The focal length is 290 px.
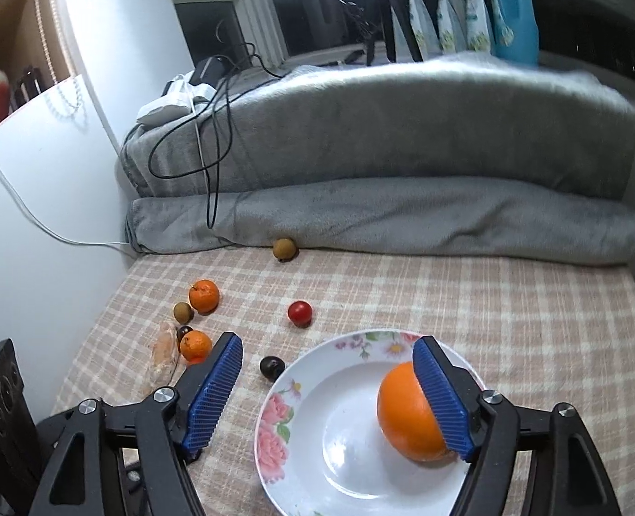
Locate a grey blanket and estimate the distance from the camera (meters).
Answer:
(370, 125), 0.292 meters

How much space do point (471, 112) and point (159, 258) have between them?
0.527 metres

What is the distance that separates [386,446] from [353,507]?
0.188ft

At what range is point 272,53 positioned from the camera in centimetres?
86.3

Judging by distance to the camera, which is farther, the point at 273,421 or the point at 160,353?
the point at 160,353

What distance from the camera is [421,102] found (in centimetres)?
25.3

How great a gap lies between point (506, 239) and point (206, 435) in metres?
0.330

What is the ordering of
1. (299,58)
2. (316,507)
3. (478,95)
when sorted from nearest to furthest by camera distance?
(316,507) < (478,95) < (299,58)

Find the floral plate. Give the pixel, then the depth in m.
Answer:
(277, 416), 0.200 m

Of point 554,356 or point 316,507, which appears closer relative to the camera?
point 316,507

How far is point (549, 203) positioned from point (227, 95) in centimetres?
42.8

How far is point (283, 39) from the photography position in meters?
0.854

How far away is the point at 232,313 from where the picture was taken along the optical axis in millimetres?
332

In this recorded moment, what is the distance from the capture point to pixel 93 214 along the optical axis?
407 mm

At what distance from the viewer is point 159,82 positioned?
48.7 centimetres

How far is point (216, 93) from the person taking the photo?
35.2 cm

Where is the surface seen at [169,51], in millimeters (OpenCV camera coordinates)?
(-361, -502, 485)

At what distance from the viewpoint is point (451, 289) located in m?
0.279

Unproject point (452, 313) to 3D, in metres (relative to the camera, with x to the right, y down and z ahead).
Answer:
(0.134, 0.055, 0.258)
